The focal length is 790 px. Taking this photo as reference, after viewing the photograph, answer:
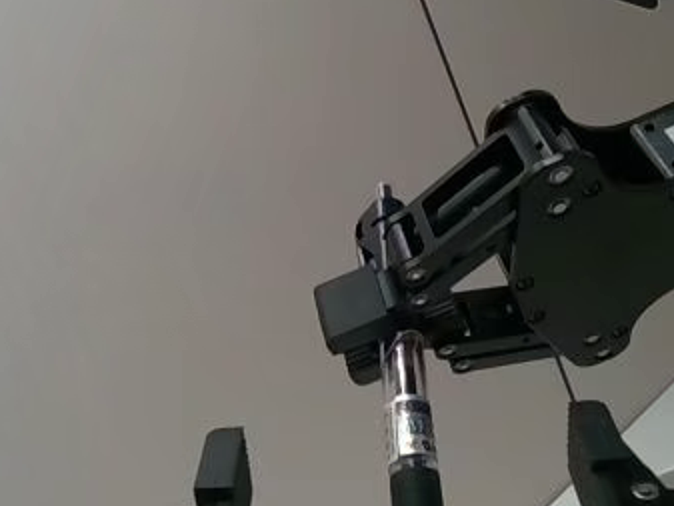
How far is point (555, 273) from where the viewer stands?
7.43 inches

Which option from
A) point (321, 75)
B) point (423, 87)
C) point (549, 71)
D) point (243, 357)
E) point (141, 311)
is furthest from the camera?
point (549, 71)

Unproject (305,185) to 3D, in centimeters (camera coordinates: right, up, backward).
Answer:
(-2.0, 4.3, -49.5)

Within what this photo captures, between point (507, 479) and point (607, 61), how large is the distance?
362mm

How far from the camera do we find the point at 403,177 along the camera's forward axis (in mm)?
538

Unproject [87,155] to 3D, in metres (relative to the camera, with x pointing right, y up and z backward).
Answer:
(-0.133, 0.053, -0.423)

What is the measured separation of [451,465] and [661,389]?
9.52 inches

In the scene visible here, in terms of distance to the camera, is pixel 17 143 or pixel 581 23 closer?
pixel 17 143

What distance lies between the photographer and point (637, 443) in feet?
2.031

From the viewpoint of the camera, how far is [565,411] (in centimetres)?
60.7

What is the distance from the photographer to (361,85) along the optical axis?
0.523 metres

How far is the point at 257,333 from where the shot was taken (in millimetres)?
472

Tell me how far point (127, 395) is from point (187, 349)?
0.130 feet

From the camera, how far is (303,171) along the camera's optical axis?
0.495 m

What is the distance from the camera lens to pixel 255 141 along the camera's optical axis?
478mm

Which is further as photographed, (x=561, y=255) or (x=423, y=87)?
(x=423, y=87)

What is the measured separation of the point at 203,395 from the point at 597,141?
316 mm

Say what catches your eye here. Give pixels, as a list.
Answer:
- pen [415, 473]
